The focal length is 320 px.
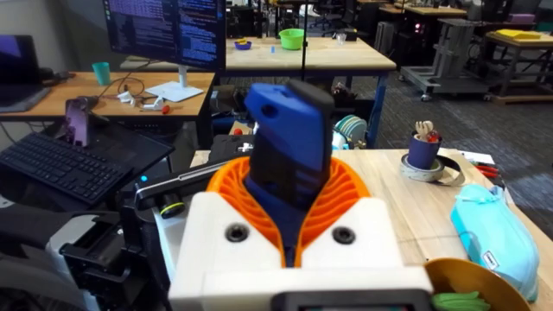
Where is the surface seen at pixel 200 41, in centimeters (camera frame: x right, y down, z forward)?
(-34.7, -47.9, 138.3)

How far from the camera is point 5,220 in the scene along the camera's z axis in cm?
36.4

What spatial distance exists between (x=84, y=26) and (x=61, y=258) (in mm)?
3043

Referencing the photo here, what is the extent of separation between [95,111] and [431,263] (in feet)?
4.75

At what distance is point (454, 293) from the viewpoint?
1.530 feet

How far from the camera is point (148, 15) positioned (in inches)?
54.95

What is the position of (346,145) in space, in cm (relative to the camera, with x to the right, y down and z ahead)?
(20.2, -1.7, 97.1)

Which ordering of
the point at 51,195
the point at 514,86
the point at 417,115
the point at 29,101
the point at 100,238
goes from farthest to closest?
the point at 514,86
the point at 417,115
the point at 29,101
the point at 51,195
the point at 100,238

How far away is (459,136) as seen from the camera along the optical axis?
9.085ft

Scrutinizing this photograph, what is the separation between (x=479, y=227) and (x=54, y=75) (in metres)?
2.05

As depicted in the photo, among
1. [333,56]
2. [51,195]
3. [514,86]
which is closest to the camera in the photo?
[51,195]

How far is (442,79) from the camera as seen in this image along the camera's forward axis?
3.69 meters

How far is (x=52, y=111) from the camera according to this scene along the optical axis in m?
1.39

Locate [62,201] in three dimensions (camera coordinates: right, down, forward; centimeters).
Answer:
(-52.0, 12.1, 75.4)

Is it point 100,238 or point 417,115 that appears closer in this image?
point 100,238

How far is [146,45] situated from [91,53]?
69.38 inches

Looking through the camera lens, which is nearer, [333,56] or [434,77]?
[333,56]

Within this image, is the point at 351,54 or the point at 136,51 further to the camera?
the point at 351,54

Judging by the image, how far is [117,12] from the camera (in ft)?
4.72

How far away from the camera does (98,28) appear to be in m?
2.71

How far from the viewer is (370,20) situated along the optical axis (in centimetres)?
452.8

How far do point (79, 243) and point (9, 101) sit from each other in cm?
153.8

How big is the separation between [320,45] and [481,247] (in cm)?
230.3
